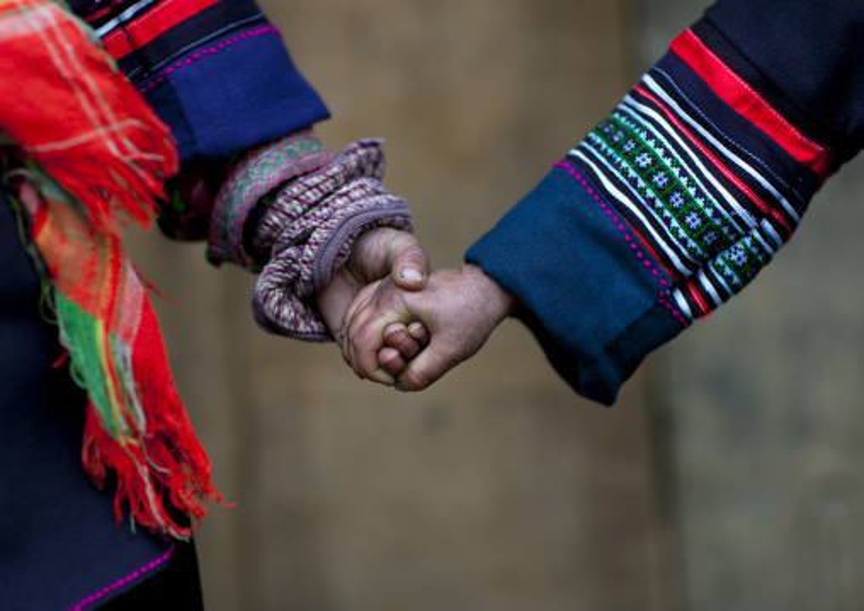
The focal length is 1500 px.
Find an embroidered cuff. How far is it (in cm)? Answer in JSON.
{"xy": [653, 218], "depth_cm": 86.9}
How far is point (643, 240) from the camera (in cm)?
87.0
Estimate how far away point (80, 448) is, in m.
0.795
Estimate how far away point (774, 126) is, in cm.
86.5
